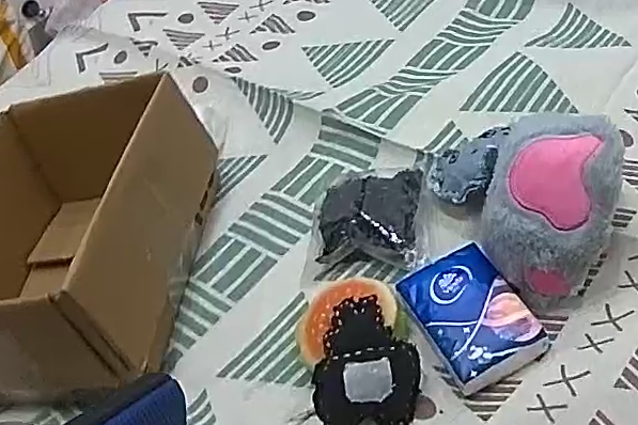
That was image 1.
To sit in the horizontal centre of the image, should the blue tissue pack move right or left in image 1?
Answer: Left.
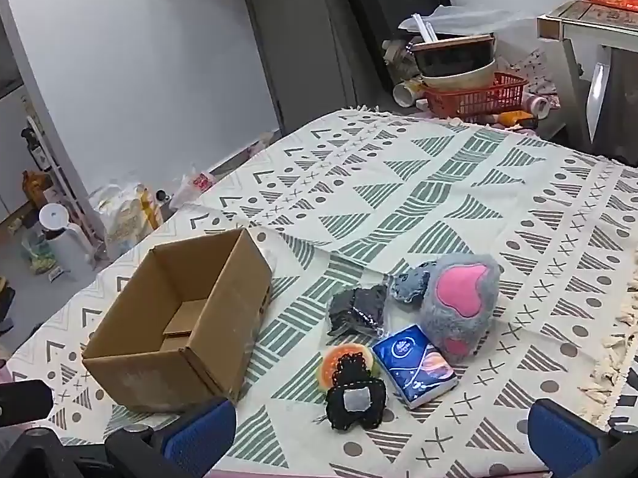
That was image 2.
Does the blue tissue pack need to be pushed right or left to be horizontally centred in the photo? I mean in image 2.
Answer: Left.
